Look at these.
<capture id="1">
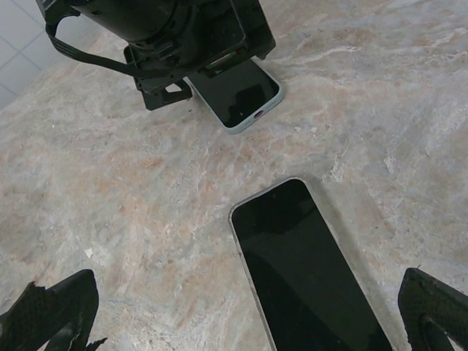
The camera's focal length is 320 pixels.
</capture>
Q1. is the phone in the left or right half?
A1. Right

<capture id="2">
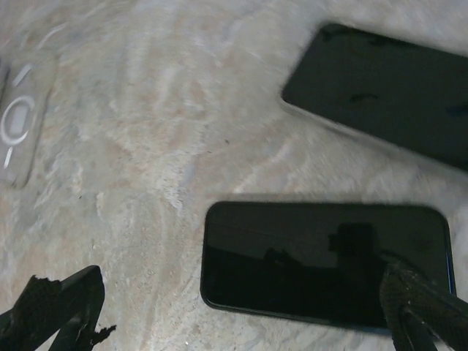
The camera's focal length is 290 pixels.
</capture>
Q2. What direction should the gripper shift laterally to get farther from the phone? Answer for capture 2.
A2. Left

